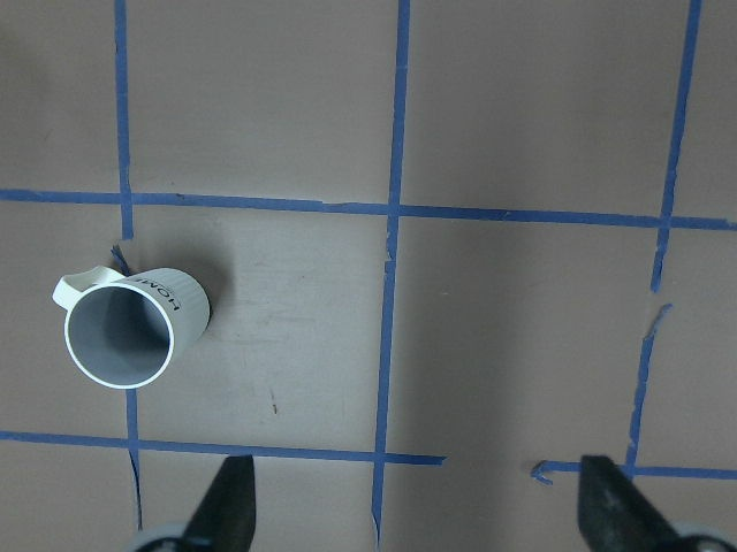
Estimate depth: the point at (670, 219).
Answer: Around 47.9 centimetres.
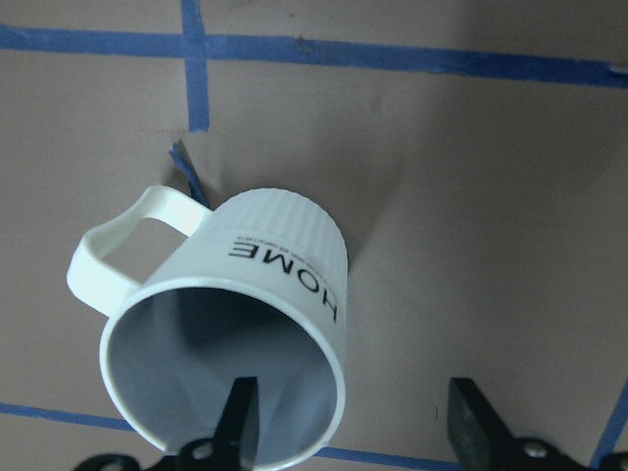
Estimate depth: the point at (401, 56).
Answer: Around 19.9 centimetres.
